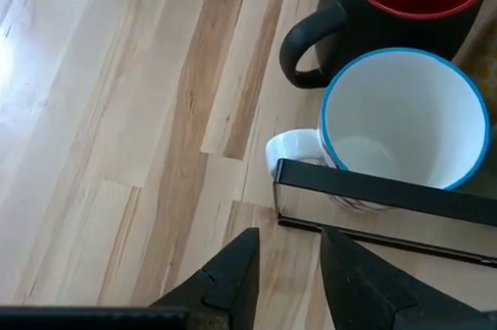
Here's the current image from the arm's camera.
required lateral move for the cup at (401, 131) ... Right
the cup at (401, 131) axial distance ahead of gripper ... 13.5 centimetres
in-hand camera vertical offset from the gripper axis to the cup at (401, 131) ... 1.2 centimetres up
